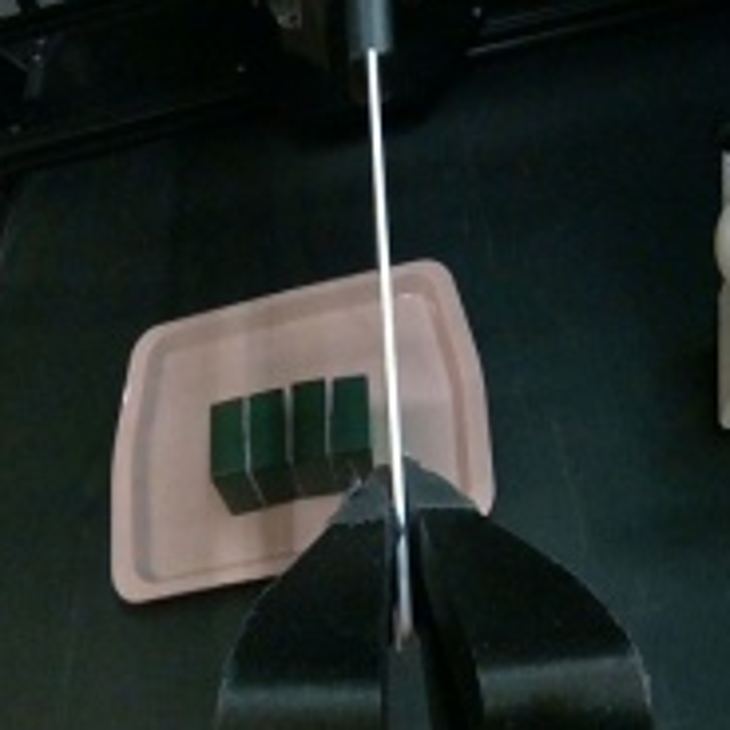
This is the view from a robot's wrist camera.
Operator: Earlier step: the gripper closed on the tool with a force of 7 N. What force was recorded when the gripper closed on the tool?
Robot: The recorded force was 7 N.
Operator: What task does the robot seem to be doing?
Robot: It seems to be using a thin, knife-like tool held in its gripper to cut or separate a dark green block into pieces.
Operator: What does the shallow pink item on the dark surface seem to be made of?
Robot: Probably plastic
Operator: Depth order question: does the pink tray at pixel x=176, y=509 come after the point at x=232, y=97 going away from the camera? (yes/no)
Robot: no
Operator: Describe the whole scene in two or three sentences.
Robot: A black gripper holds a thin, bright tool with a dark end over a dark surface. Below it is a pink tray with a row of dark green pieces on it. Part of a pale object shows at the right edge, and dark equipment is visible at the top.
